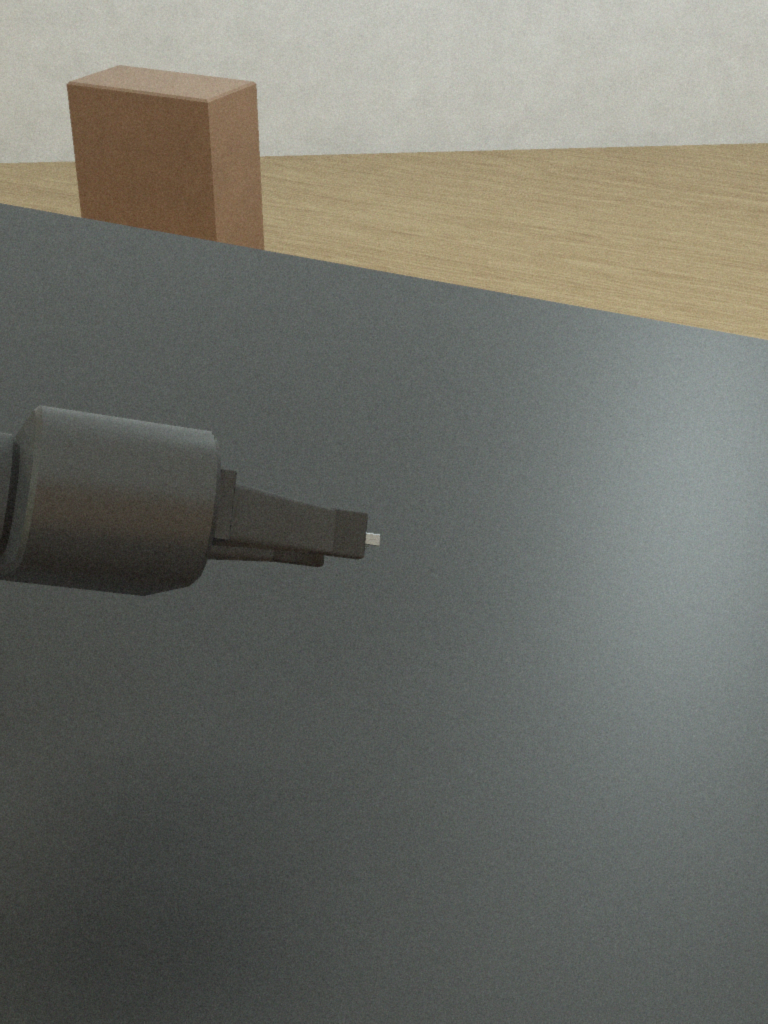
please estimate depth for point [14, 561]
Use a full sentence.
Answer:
From the viewpoint of this photo, point [14, 561] is 0.479 metres away.
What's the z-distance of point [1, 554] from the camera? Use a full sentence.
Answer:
In this image, the depth of point [1, 554] is roughly 0.517 metres.
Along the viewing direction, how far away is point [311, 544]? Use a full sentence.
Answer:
From the viewpoint of this photo, point [311, 544] is 0.524 metres away.
